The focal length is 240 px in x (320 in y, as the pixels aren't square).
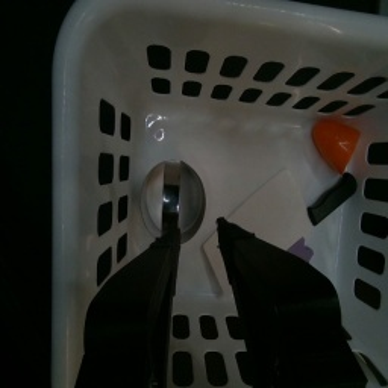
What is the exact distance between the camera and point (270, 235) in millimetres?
243

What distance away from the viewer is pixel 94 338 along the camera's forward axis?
0.069 m
